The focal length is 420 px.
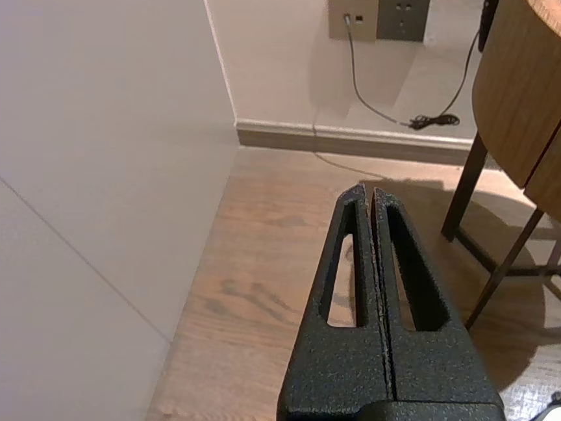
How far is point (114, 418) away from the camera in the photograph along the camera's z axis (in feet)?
2.327

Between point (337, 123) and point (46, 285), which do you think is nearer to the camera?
point (46, 285)

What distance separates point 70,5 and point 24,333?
1.239ft

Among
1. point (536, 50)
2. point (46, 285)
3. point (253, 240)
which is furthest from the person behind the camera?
point (253, 240)

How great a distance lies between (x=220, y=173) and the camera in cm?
108.8

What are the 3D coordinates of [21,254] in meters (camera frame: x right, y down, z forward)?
(-0.270, 0.046, 0.481)

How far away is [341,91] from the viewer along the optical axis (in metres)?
1.006

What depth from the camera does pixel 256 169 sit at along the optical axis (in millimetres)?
1173

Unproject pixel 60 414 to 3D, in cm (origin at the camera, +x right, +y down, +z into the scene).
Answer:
(-27.7, 26.0, 57.4)

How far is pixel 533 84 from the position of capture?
0.349m

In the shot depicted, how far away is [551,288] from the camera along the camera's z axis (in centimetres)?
84.4

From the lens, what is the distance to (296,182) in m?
1.125

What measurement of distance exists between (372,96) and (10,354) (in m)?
0.836

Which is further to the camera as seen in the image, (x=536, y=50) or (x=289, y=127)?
(x=289, y=127)

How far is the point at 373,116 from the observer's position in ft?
3.418

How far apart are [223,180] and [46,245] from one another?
63.9cm

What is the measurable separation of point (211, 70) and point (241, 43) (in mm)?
92

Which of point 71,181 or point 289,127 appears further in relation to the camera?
point 289,127

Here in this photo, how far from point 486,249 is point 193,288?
0.670m

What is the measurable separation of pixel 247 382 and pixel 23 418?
41.2cm

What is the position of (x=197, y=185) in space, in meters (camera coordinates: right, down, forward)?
(-0.177, -0.055, 0.948)

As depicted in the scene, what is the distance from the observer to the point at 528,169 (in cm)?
39.3

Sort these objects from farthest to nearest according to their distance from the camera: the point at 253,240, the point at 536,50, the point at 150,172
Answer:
the point at 253,240 → the point at 150,172 → the point at 536,50
